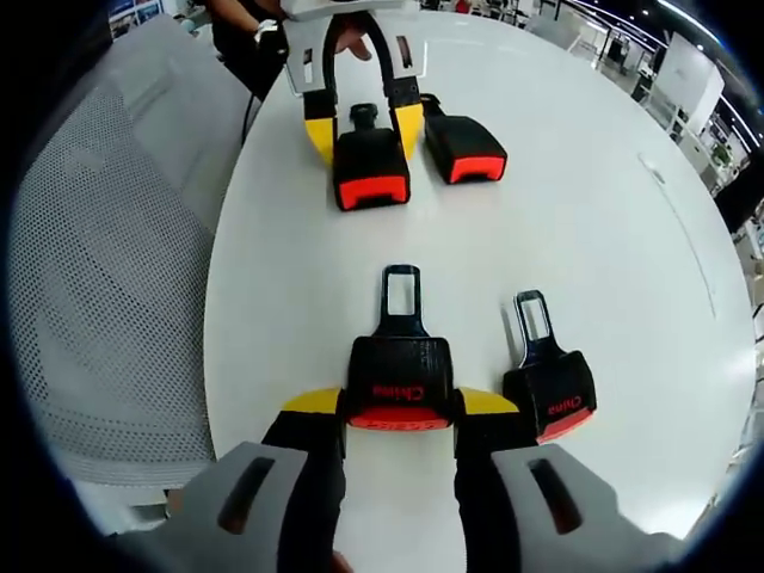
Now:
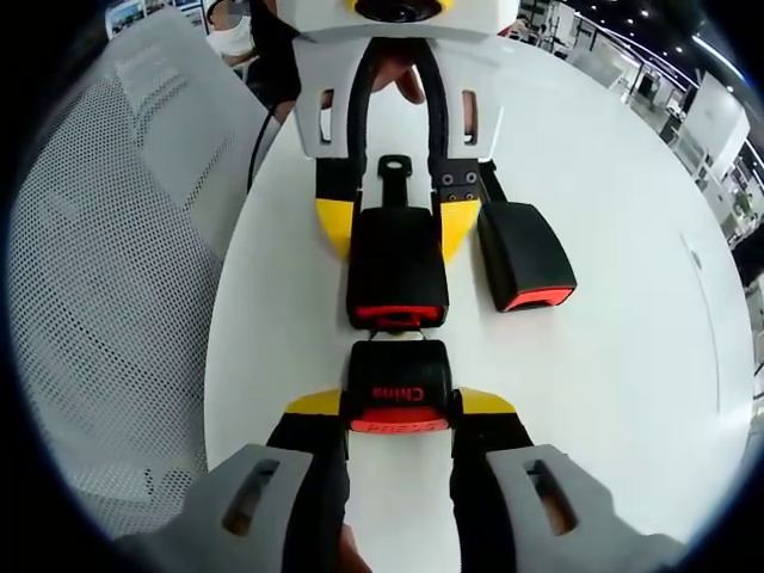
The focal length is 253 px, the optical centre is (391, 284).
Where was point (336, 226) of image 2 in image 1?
[321, 140]
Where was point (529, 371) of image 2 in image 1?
[483, 224]
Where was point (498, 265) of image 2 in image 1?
[440, 150]
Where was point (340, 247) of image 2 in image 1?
[326, 154]
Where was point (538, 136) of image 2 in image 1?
[485, 84]
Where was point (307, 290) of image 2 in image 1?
[298, 189]
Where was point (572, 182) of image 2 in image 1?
[515, 111]
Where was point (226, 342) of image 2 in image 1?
[232, 237]
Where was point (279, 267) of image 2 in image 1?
[276, 181]
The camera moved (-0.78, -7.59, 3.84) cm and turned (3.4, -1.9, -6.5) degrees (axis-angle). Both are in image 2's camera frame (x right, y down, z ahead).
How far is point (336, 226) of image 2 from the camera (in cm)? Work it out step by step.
Same point in image 1: (321, 140)
Lens distortion: too large to triangulate
Depth by eye: about 13.0 cm
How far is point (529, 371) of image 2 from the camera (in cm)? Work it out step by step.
Same point in image 1: (483, 224)
Lens distortion: too large to triangulate
Depth by eye: about 12.7 cm
